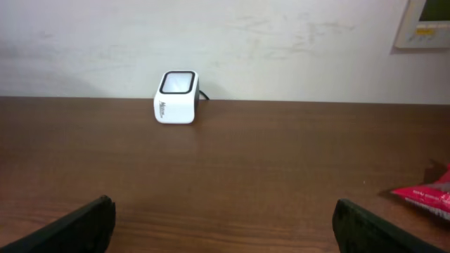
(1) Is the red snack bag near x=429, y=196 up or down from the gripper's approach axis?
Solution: Move down.
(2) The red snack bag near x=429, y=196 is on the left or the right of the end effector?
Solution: I'd say right.
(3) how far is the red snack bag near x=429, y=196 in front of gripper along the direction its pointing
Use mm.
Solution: Close to 143 millimetres.
